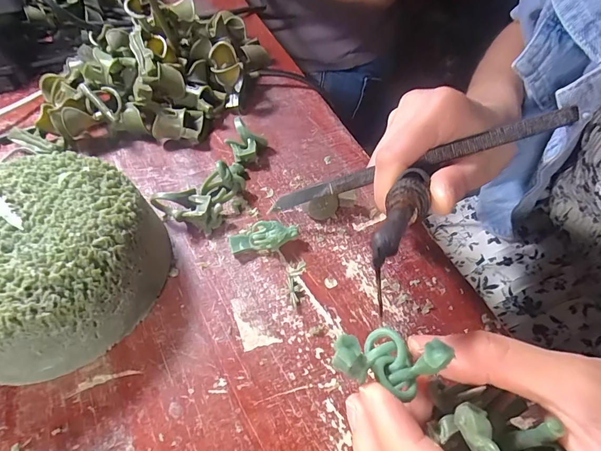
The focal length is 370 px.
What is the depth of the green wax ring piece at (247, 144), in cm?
25.8
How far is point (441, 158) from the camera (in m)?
0.200
